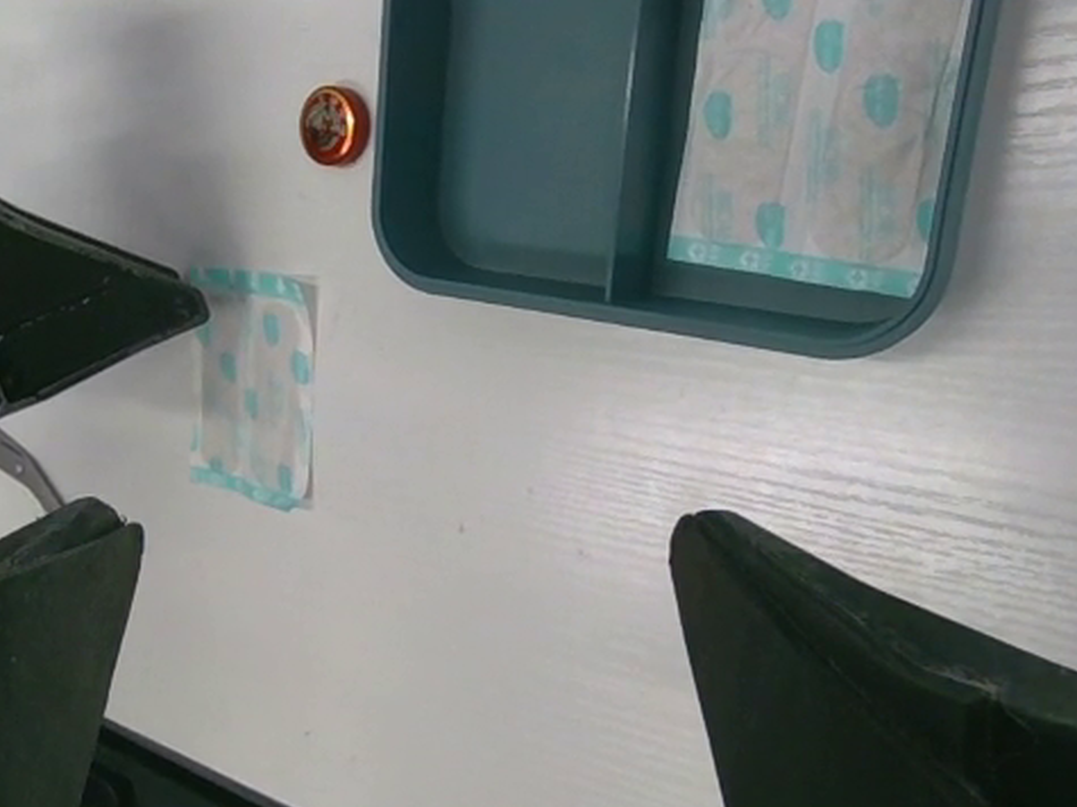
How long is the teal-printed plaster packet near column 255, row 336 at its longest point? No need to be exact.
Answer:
3 inches
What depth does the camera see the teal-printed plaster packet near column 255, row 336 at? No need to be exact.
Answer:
15 inches
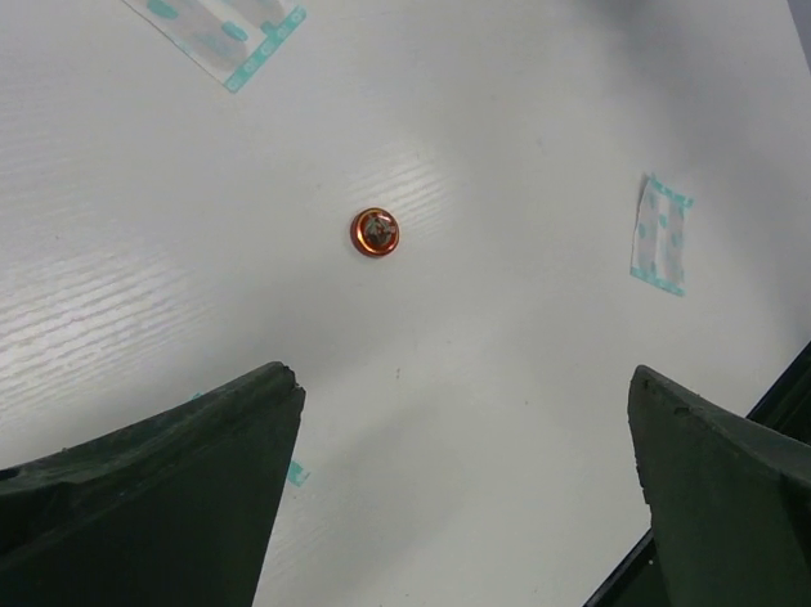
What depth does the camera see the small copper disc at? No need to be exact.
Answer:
12 inches
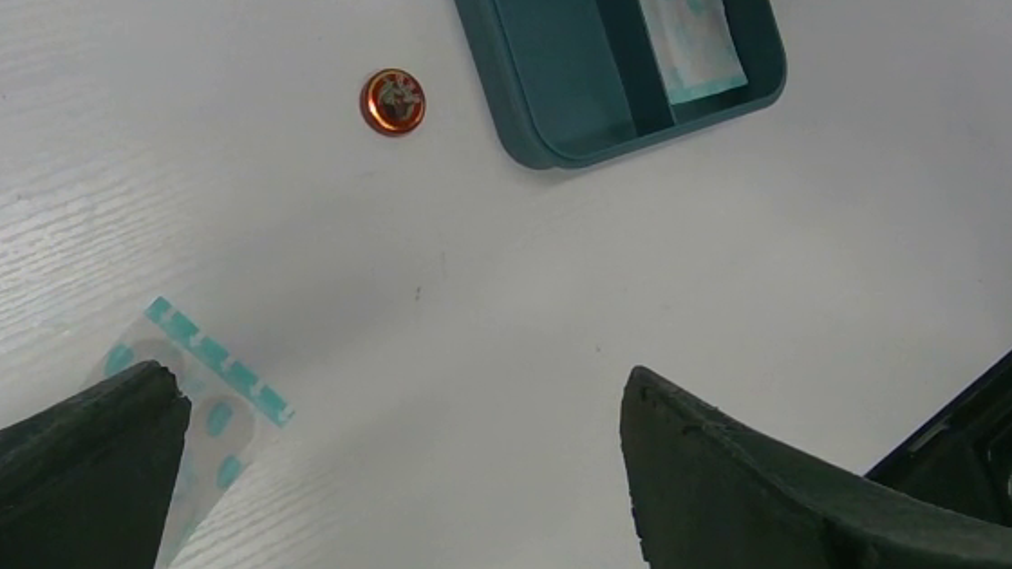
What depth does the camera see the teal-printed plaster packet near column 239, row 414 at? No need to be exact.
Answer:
11 inches
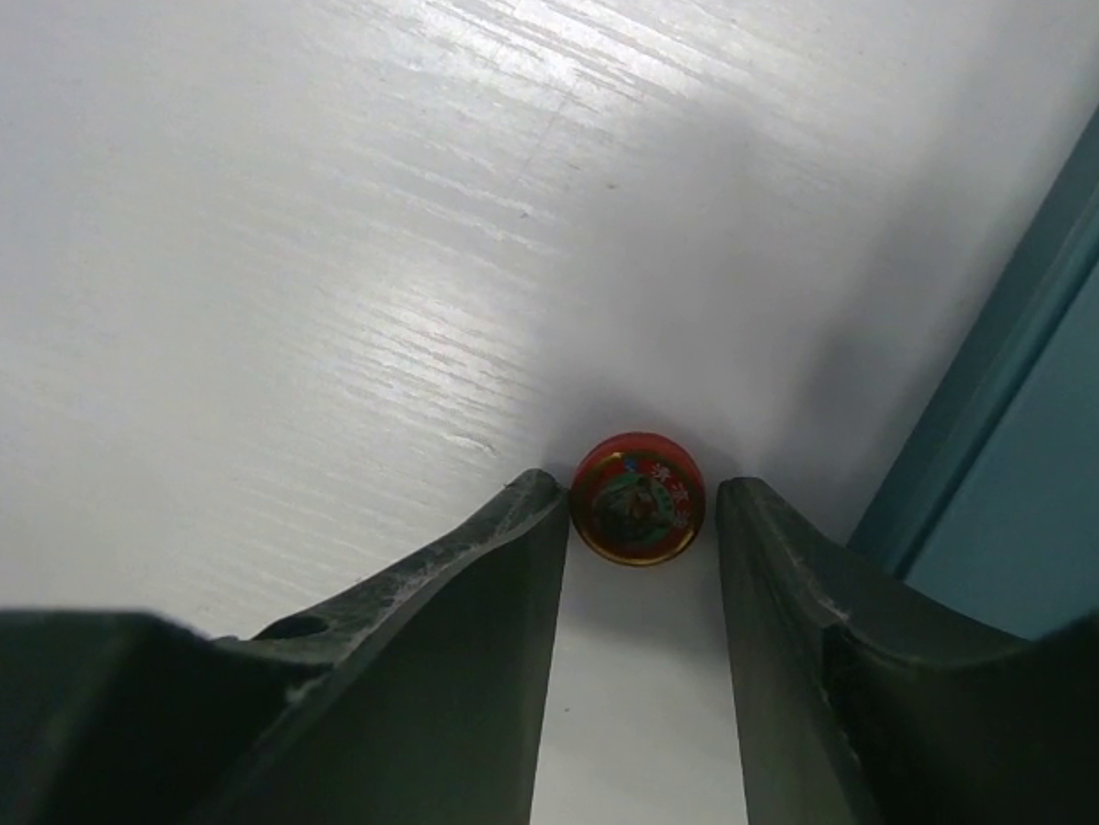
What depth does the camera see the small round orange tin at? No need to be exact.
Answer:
6 inches
